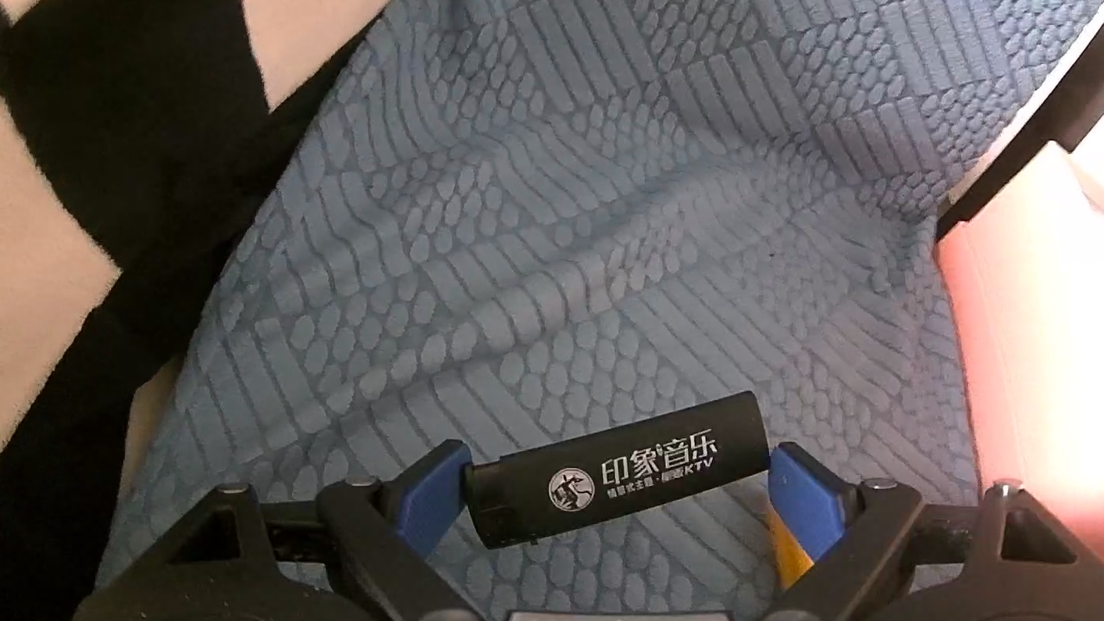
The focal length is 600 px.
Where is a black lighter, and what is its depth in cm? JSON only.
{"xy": [624, 469], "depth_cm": 12.9}
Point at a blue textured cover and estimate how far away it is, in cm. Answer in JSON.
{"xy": [624, 176], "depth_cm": 26.3}
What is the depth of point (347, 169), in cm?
19.5
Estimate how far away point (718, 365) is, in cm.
22.3
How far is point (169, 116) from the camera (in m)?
0.139
